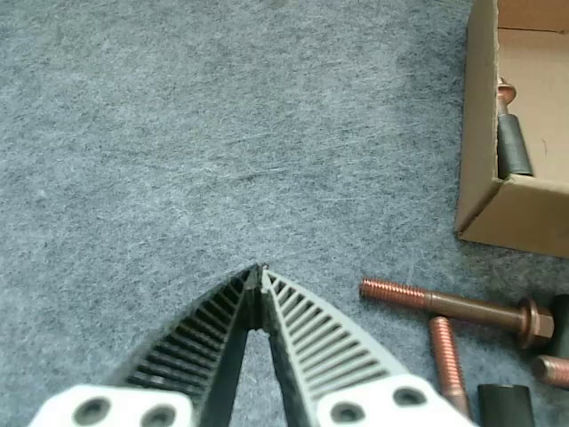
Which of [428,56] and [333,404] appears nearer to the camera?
[333,404]

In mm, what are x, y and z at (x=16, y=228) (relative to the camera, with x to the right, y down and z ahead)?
(-141, 8, 212)

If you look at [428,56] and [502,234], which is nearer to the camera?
[502,234]

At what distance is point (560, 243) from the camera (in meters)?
0.172

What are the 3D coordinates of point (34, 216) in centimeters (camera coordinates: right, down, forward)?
(-13.3, 0.2, 21.4)

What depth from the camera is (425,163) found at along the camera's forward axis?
0.208m

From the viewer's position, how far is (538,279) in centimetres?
17.7

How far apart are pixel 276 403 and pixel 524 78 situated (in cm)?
21.3

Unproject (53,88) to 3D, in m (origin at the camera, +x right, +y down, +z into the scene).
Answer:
(-0.147, -0.080, 0.257)

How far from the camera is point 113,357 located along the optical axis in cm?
17.7

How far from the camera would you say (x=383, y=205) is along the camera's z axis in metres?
0.199

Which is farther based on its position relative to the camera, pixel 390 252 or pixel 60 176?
pixel 60 176

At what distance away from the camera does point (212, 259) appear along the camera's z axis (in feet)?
0.637

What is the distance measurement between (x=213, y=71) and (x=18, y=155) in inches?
4.91

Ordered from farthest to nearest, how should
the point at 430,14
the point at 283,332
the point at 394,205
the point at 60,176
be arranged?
the point at 430,14 → the point at 60,176 → the point at 394,205 → the point at 283,332

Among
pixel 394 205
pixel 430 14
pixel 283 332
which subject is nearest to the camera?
pixel 283 332

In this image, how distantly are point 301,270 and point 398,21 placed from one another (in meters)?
0.176

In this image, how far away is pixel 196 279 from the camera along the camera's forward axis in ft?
0.624

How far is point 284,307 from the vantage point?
108 millimetres

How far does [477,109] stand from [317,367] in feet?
0.505

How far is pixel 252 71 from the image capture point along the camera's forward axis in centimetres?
24.8

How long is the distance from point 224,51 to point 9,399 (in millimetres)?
219

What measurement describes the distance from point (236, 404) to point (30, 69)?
9.85 inches
